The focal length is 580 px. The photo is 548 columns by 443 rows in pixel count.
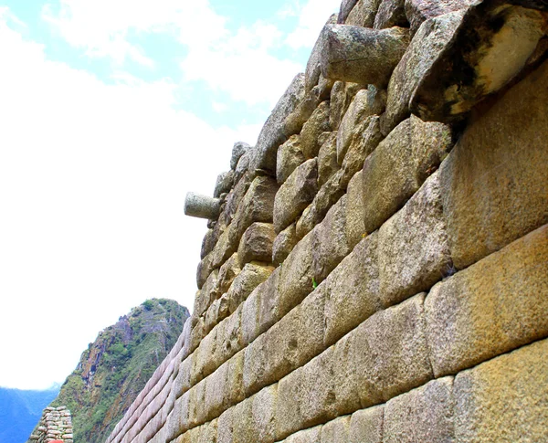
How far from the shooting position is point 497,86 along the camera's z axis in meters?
1.81

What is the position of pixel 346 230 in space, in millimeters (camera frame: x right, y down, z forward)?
(357, 45, 2855)

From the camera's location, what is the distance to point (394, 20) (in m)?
2.70

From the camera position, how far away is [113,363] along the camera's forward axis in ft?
113

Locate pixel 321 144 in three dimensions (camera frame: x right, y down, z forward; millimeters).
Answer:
(288, -461, 3498)

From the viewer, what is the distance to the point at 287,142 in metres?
4.11

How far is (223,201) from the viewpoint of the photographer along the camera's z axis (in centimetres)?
599

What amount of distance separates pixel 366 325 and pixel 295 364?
0.89m

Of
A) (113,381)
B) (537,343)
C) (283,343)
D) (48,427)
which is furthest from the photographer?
(113,381)

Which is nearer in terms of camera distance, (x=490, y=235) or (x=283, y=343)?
(x=490, y=235)

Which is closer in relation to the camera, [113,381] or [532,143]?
[532,143]

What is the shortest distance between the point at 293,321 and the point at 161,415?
15.4 feet

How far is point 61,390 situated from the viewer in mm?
35094

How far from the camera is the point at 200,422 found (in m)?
4.97

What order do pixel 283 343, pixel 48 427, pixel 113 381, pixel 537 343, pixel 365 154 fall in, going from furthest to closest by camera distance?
pixel 113 381
pixel 48 427
pixel 283 343
pixel 365 154
pixel 537 343

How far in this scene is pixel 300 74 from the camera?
164 inches

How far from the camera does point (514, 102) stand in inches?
69.5

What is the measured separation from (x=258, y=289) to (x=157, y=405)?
180 inches

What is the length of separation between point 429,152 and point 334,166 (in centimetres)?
109

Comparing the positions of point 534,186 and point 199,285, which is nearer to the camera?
point 534,186

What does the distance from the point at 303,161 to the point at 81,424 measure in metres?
30.2

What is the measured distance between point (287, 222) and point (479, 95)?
2149mm

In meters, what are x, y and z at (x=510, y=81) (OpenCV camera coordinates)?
(0.73, -0.43, 1.79)
